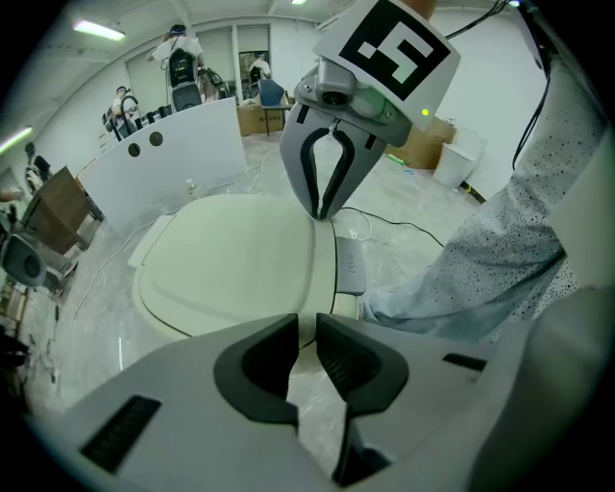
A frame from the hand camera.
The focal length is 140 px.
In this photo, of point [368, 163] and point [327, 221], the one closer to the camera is point [368, 163].
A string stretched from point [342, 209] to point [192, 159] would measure 1.140 meters.
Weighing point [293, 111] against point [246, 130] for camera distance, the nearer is point [293, 111].
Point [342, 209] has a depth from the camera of 0.841 meters.
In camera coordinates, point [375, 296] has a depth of 0.429 meters.
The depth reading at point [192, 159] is 0.838 meters.
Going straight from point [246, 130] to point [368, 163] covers 2.693 meters.
